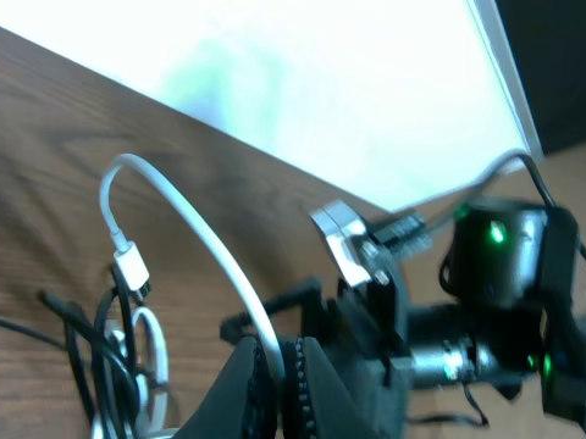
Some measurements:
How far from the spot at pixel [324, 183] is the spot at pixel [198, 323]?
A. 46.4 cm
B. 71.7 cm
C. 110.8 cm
A
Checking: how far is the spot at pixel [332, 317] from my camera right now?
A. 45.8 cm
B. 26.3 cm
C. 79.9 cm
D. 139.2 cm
B
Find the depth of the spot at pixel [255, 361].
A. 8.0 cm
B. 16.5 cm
A
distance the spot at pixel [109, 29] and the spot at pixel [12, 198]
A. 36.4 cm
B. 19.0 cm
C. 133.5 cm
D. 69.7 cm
B
